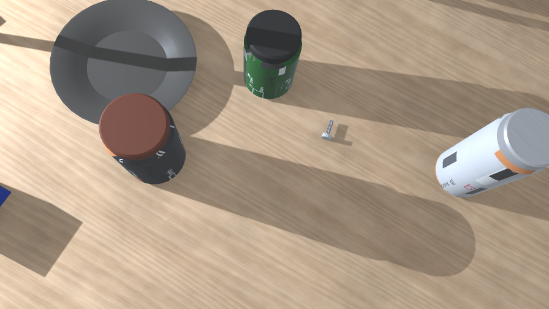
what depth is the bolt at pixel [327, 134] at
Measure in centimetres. Approx. 53.4 cm
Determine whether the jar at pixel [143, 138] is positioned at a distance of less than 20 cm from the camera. Nope
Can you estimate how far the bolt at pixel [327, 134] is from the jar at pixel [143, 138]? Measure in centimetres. Approx. 22.8 cm
